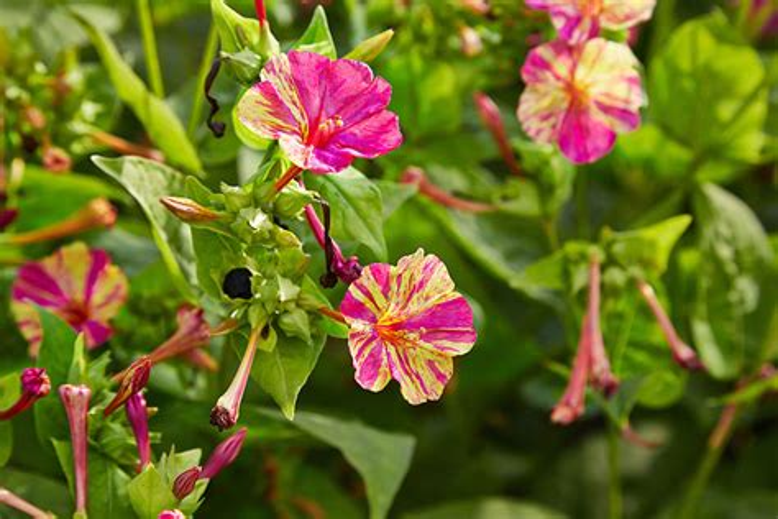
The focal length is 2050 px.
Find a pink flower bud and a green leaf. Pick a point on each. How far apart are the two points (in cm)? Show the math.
Pink flower bud: at (77, 437), depth ≈ 44.3 cm
Green leaf: at (731, 283), depth ≈ 58.7 cm
Offset across the image ≈ 16.8 cm
Depth offset = 58.7 - 44.3 = 14.4 cm
Straight-line distance = √(offset across the image² + depth offset²) = √(16.8² + 14.4²) = 22.1 cm
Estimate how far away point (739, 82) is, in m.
0.59
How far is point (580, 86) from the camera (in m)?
0.49
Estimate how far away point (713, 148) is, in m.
0.60
